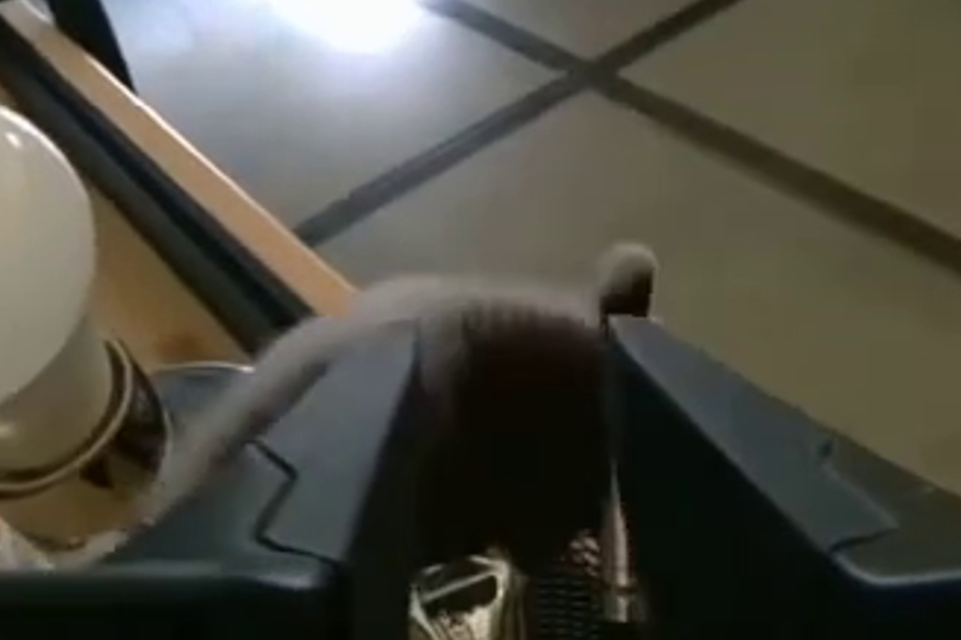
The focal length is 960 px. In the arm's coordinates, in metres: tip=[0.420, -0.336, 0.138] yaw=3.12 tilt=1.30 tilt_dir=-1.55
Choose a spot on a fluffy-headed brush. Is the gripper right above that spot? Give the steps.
Fluffy-headed brush: at (489, 374)
Where the gripper would land: (541, 461)
Error right in the picture: about -0.005 m
Error up in the picture: about 0.007 m
Picture right, in the arm's axes = (cos(yaw), sin(yaw)) = (cos(3.12), sin(3.12)) = (-1.000, 0.022)
Picture up, in the arm's axes = (-sin(yaw), cos(yaw)) = (-0.022, -1.000)
Move = error right * picture right + error up * picture up = -0.005 * (-1.000, 0.022) + 0.007 * (-0.022, -1.000) = (0.005, -0.007) m
Target = tip + move = (0.420, -0.336) + (0.005, -0.007) = (0.425, -0.343) m
Length of the move = sqrt(0.005^2 + (-0.007)^2) = 0.009 m
Lined up (within 0.02 m)? 0.009 < 0.02, so yes
